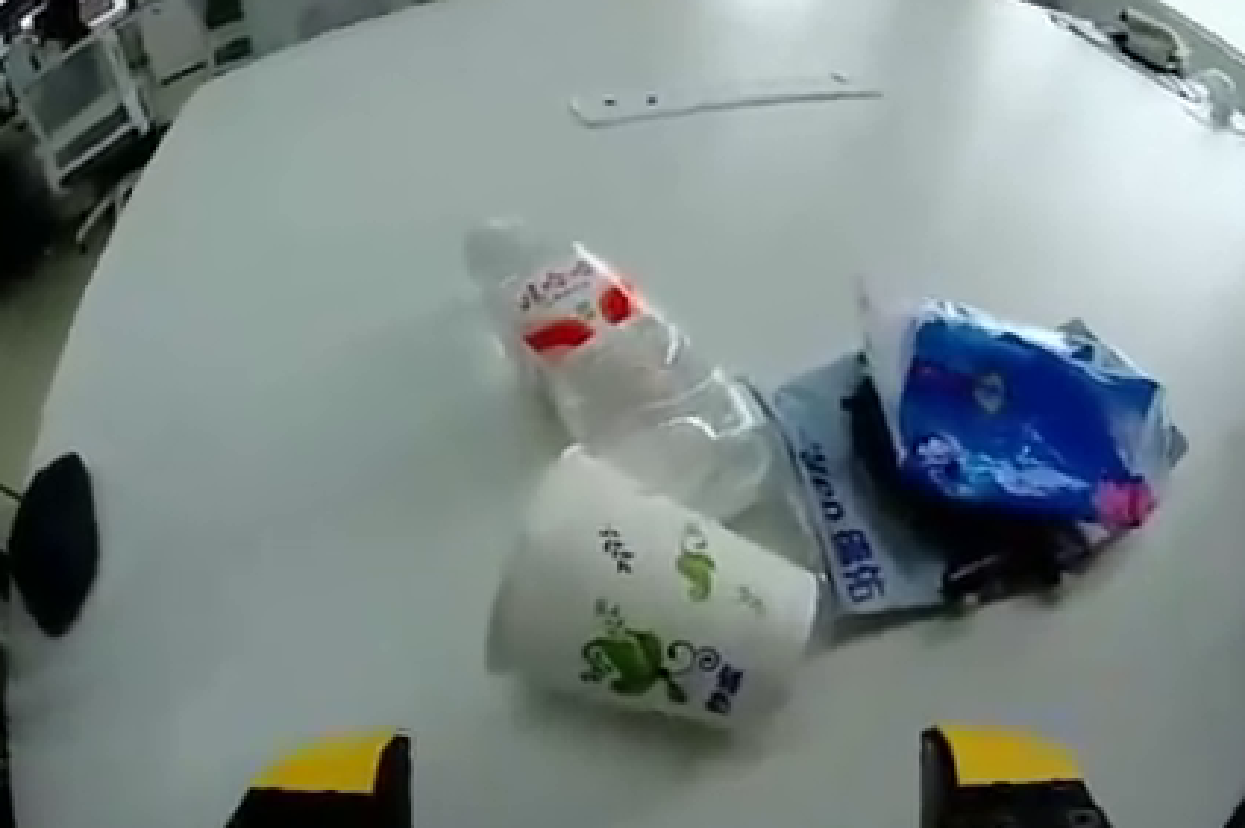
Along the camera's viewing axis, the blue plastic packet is 215 mm out.
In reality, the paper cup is 82 mm wide.
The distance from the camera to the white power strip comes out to 434 mm.
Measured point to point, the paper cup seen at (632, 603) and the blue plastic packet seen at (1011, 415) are 164 mm apart.
